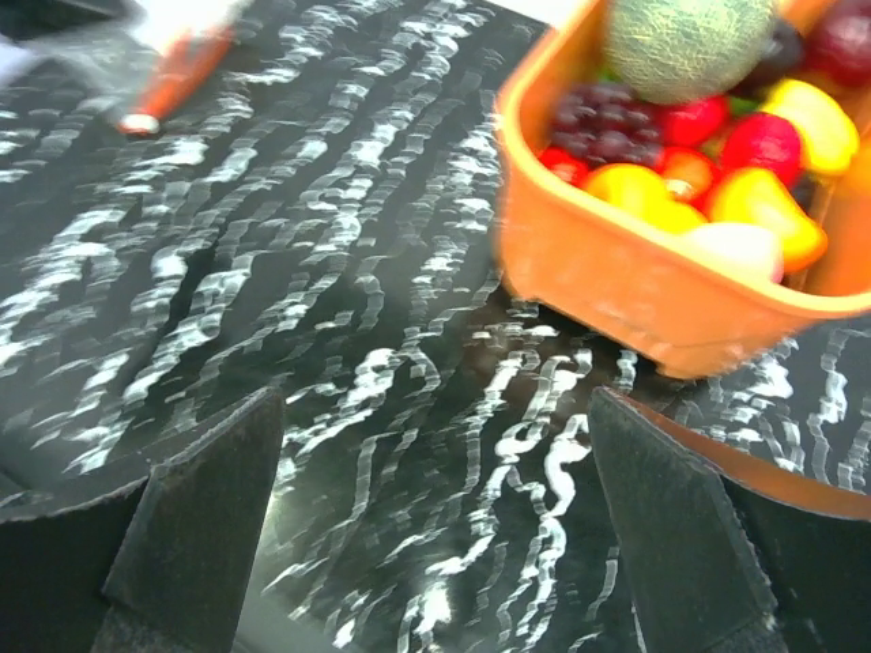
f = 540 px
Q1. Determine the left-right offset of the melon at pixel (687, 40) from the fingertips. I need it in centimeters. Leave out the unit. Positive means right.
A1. 18.2

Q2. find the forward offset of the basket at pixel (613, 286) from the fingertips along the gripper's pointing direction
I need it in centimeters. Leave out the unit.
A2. 19.0

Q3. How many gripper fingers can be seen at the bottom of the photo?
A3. Two

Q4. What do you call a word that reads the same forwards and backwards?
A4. A palindrome

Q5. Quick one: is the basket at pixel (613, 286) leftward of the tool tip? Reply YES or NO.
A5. NO

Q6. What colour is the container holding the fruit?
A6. Orange

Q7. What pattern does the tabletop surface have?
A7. Wavy, broken streaks

